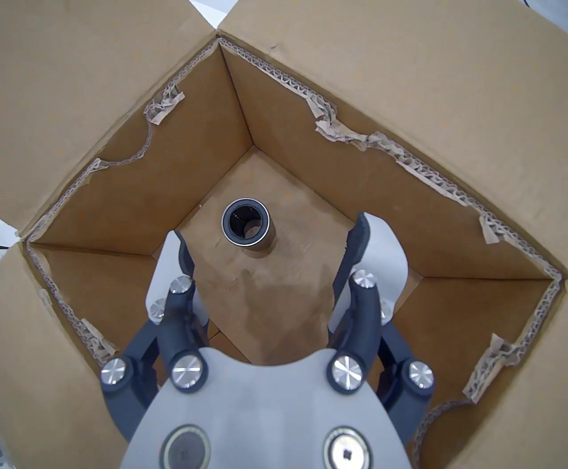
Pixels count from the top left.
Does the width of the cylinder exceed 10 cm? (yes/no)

No

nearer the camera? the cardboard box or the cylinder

cardboard box

